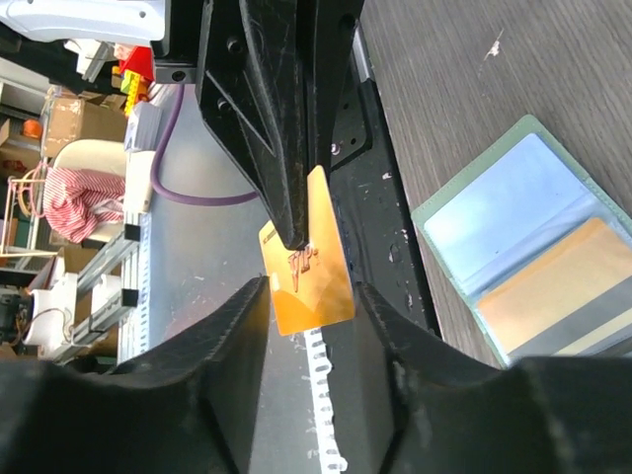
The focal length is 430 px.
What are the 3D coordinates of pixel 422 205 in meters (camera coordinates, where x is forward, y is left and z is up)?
(0.319, -0.079, 0.023)

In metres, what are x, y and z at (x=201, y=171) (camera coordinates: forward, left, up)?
(0.605, 0.161, 0.093)

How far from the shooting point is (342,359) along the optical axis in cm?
35.3

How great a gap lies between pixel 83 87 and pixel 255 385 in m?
1.553

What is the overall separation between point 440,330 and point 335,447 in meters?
0.134

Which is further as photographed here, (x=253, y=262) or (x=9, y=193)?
(x=9, y=193)

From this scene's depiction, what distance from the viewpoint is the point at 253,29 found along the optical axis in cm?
13.8

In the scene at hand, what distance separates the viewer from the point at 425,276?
1.040 ft

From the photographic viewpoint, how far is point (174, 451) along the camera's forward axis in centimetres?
6.0

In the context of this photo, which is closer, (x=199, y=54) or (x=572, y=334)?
(x=199, y=54)

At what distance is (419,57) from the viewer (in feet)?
1.164

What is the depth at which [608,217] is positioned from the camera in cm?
22.7

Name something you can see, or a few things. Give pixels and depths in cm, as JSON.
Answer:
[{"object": "orange card", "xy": [308, 268], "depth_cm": 16.7}]

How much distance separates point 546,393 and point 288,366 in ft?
1.268

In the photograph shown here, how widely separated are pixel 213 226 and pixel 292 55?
0.430 m

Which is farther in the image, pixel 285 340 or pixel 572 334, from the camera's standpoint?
pixel 285 340

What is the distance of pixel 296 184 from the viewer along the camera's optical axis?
0.519ft

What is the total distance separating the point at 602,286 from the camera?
0.222m
